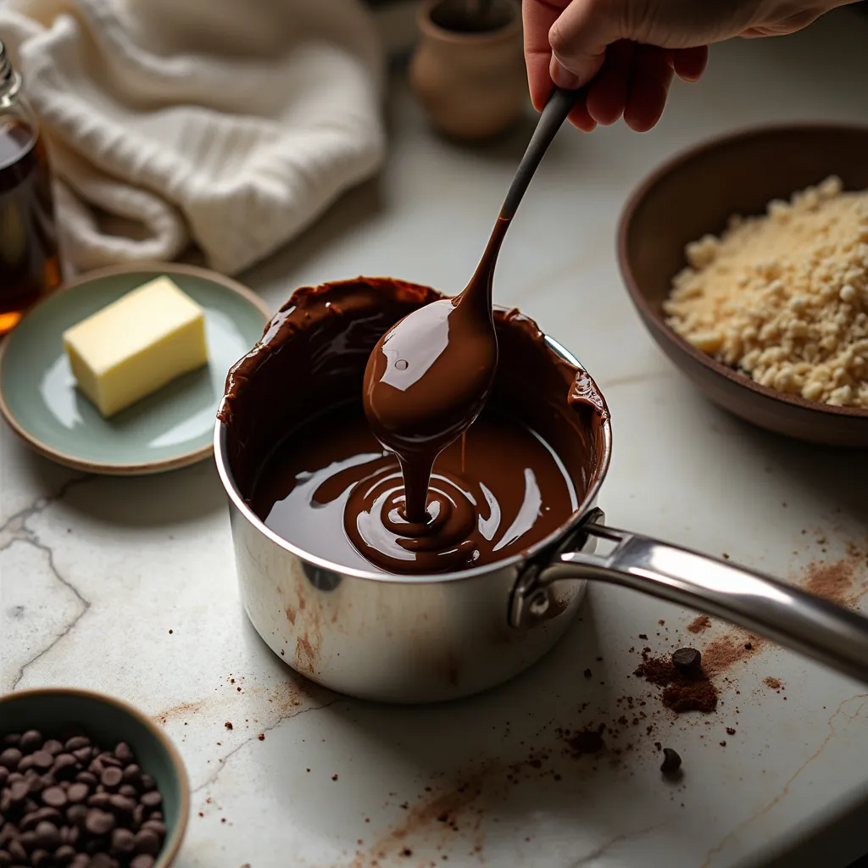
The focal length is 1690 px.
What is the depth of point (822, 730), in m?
0.67
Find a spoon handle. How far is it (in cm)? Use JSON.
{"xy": [540, 145], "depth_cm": 67.6}
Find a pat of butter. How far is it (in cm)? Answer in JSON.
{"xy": [136, 345], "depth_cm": 77.4}
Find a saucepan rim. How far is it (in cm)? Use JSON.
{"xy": [425, 577], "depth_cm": 61.1}
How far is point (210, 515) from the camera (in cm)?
74.9
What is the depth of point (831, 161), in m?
0.86
